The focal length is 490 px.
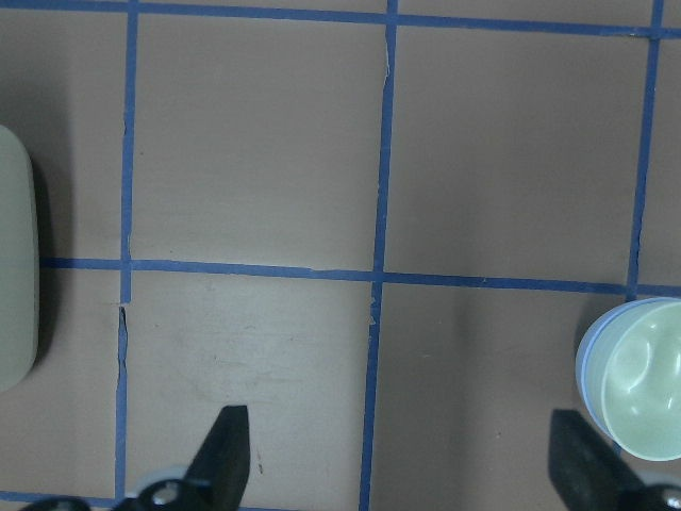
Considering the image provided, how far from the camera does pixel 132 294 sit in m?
0.47

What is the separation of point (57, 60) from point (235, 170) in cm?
19.5

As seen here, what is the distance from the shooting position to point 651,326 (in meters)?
0.45

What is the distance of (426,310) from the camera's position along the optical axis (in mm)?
470

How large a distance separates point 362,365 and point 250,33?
12.92 inches

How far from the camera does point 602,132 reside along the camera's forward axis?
0.46 m

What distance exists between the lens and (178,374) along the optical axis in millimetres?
478

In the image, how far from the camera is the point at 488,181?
1.512 feet

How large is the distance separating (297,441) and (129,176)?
0.987ft

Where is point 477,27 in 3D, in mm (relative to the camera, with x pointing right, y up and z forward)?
(123, 211, 451)

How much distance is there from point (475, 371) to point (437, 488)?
0.399 ft

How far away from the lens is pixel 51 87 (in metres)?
0.46

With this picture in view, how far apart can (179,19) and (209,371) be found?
0.33m

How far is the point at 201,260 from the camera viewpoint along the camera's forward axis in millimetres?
470

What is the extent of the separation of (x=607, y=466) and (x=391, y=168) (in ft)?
1.22

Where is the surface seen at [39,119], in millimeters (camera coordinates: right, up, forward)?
(-286, 130, 464)

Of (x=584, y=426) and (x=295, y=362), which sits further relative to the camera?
(x=295, y=362)

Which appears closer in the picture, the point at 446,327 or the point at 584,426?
the point at 584,426

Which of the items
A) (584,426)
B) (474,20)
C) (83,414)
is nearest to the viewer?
(584,426)

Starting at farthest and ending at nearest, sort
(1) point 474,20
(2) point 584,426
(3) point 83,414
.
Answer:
(3) point 83,414 > (1) point 474,20 > (2) point 584,426

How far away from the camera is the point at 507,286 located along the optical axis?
46.8 centimetres

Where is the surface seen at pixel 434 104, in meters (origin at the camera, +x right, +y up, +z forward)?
(0.085, 0.141, 0.457)
